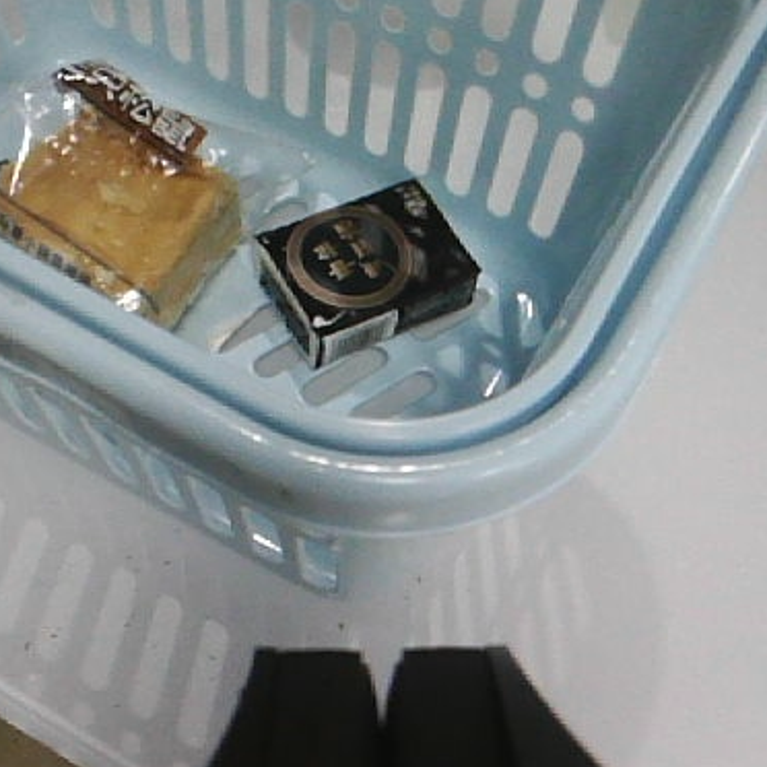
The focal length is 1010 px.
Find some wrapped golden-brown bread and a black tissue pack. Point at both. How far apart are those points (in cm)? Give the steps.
Wrapped golden-brown bread: pixel (114, 198), depth ≈ 37.6 cm
Black tissue pack: pixel (368, 271), depth ≈ 39.7 cm
Gap across the image ≈ 9.6 cm
Depth gap = 39.7 - 37.6 = 2.1 cm
Total distance = √(gap across the image² + depth gap²) = √(9.6² + 2.1²) = 9.8 cm
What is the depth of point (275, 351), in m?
0.40
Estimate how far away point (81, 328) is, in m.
0.20
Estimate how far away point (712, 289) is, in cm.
43.9
